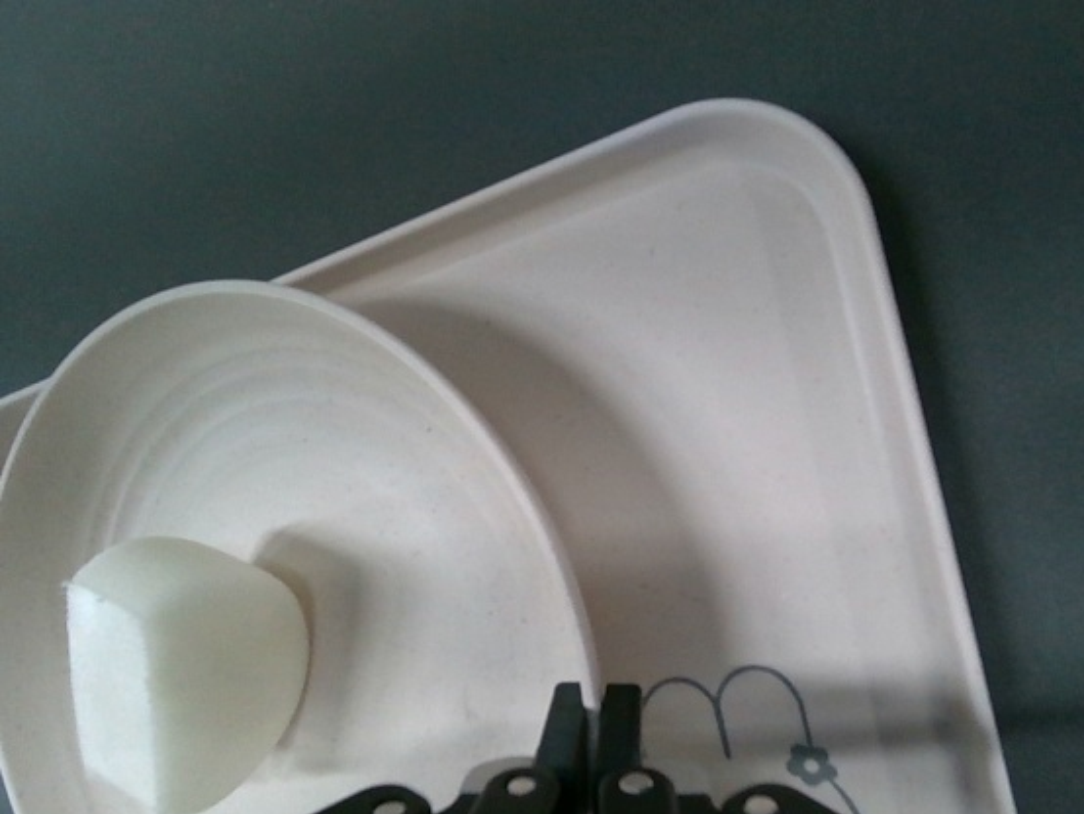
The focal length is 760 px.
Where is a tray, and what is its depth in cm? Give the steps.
Pixel: (658, 308)
Edges: (526, 172), (1010, 797)
Span in the image = √((1010 − 526)² + (797 − 172)²) = 790 px
Physical span ≈ 17.0 cm
Depth = focal length × physical span ÷ span in the image = 760 × 17.0 ÷ 790 = 16.4 cm
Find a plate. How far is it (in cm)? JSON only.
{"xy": [245, 419], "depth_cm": 18.8}
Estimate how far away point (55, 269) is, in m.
0.25
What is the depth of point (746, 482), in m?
0.17
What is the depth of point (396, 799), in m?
0.11
